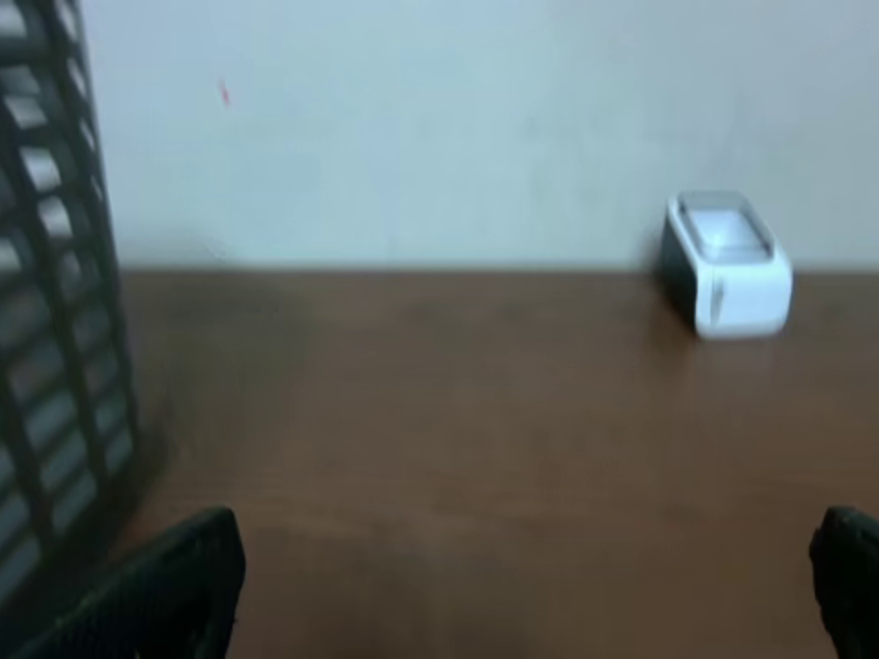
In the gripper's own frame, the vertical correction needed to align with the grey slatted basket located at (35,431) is 6.4 centimeters down.
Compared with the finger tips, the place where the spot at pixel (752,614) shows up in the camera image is lower.
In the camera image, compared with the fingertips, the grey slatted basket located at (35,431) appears higher.
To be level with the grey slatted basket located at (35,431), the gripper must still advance 11.8 centimeters.
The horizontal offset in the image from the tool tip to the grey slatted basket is 19.0 centimeters left.
